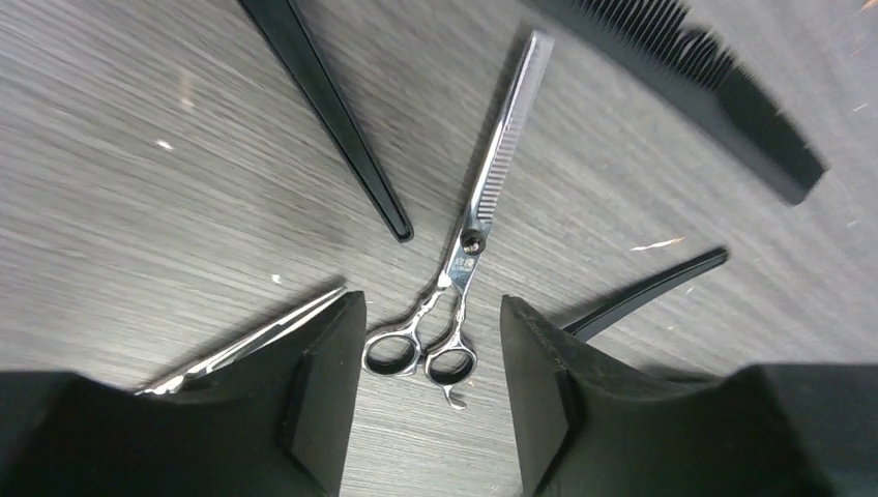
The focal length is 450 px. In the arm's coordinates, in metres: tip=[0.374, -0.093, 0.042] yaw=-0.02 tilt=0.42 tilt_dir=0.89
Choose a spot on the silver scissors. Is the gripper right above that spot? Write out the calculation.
Silver scissors: at (476, 217)
Where the gripper would land: (412, 263)
Gap right in the image ≈ 0.025 m
Gap up in the image ≈ 0.016 m
Image right, in the arm's axes = (cos(yaw), sin(yaw)) = (cos(-0.02), sin(-0.02)) = (1.000, -0.020)
Image up, in the arm's axes = (-sin(yaw), cos(yaw)) = (0.020, 1.000)
Move = gap right × image right + gap up × image up = 0.025 × (1.000, -0.020) + 0.016 × (0.020, 1.000) = (0.025, 0.015) m
Goal = tip + move = (0.374, -0.093) + (0.025, 0.015) = (0.399, -0.078) m
Length of the move = √(0.025² + 0.015²) = 0.029 m
Lined up (within 0.02 m)? 0.029 ≥ 0.02, so no
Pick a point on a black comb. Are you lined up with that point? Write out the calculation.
Black comb: at (669, 52)
Where the gripper would land: (412, 263)
Gap right in the image ≈ 0.089 m
Gap up in the image ≈ 0.073 m
Image right, in the arm's axes = (cos(yaw), sin(yaw)) = (cos(-0.02), sin(-0.02)) = (1.000, -0.020)
Image up, in the arm's axes = (-sin(yaw), cos(yaw)) = (0.020, 1.000)
Move = gap right × image right + gap up × image up = 0.089 × (1.000, -0.020) + 0.073 × (0.020, 1.000) = (0.090, 0.071) m
Goal = tip + move = (0.374, -0.093) + (0.090, 0.071) = (0.464, -0.022) m
Length of the move = √(0.090² + 0.071²) = 0.115 m
Lined up (within 0.02 m)? 0.115 ≥ 0.02, so no
